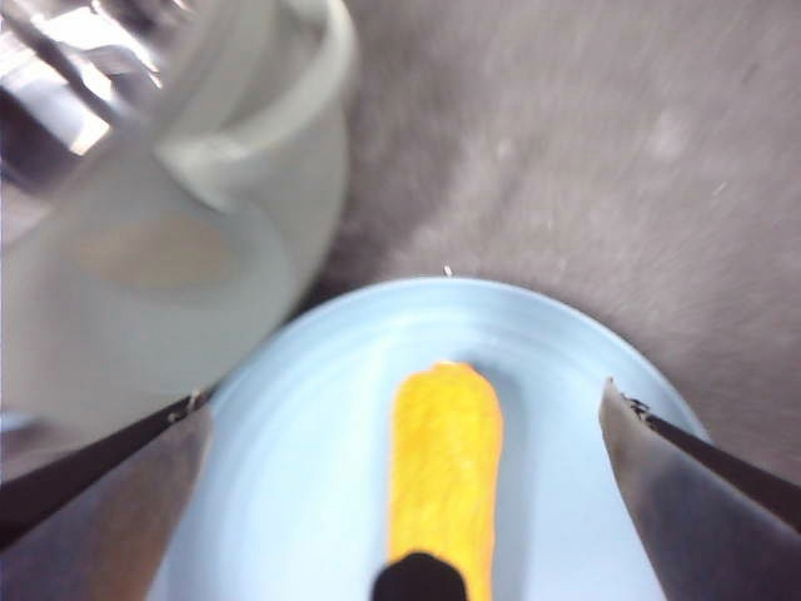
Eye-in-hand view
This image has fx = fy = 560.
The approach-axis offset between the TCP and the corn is 4.4 centimeters.
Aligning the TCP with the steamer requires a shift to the left.
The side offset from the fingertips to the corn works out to 1.2 centimeters to the right.
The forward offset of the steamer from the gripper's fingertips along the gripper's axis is 5.4 centimeters.
